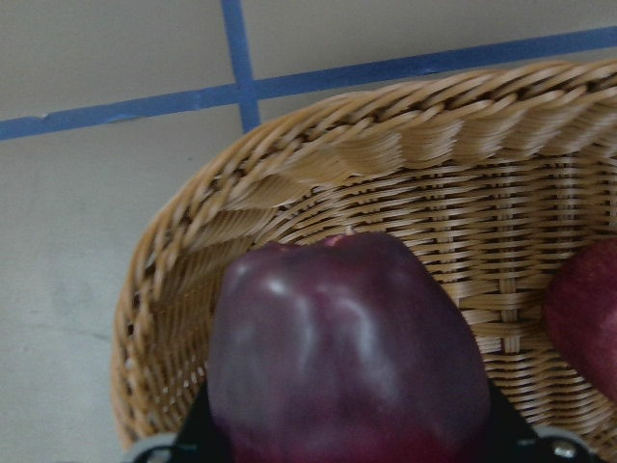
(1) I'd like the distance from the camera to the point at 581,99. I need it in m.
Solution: 0.166 m.
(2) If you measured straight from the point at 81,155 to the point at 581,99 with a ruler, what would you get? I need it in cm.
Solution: I'd say 23.6 cm.
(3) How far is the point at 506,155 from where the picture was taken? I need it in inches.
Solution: Depth: 8.8 in.
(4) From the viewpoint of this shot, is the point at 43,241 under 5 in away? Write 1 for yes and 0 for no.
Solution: 0
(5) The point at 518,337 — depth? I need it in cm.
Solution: About 24.5 cm from the camera.
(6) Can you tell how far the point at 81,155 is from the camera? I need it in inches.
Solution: Roughly 9.5 in.
